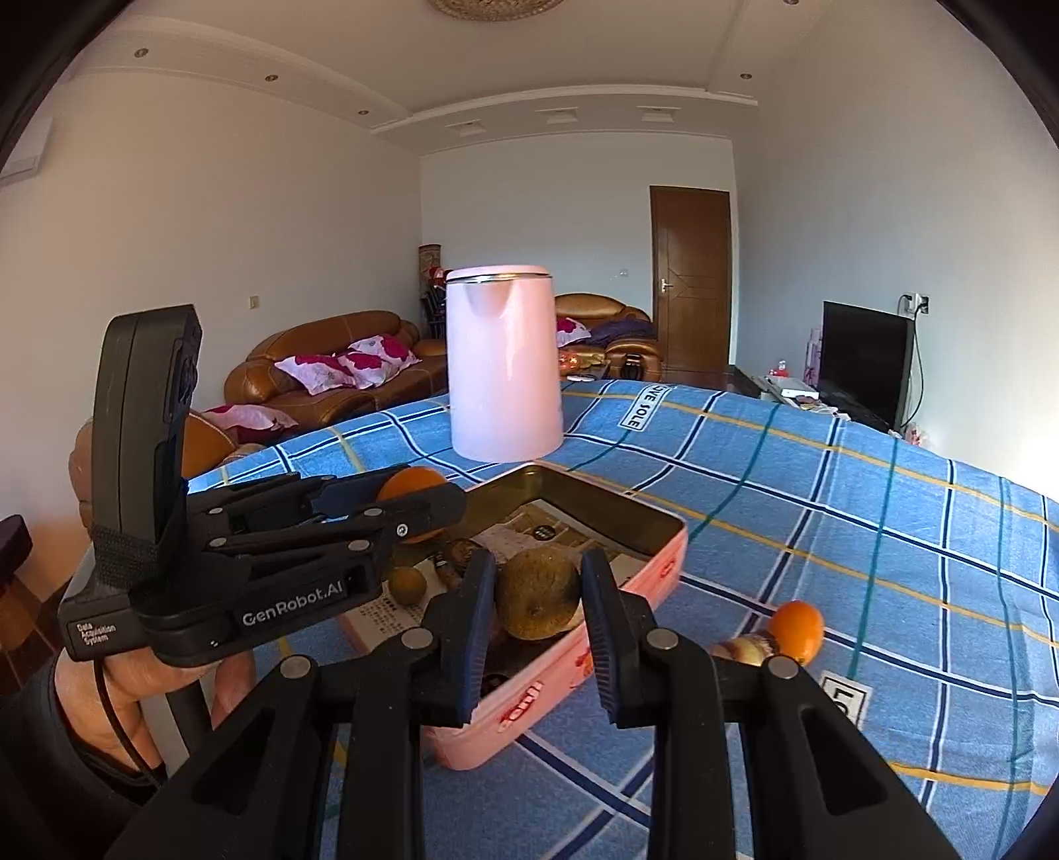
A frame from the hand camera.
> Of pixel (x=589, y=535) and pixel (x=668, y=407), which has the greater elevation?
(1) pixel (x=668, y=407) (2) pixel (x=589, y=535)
1
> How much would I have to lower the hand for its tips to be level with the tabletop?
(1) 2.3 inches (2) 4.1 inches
2
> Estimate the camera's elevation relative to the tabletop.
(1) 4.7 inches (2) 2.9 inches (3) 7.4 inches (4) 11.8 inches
3
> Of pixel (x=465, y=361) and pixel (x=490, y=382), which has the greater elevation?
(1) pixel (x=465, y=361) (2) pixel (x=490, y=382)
1
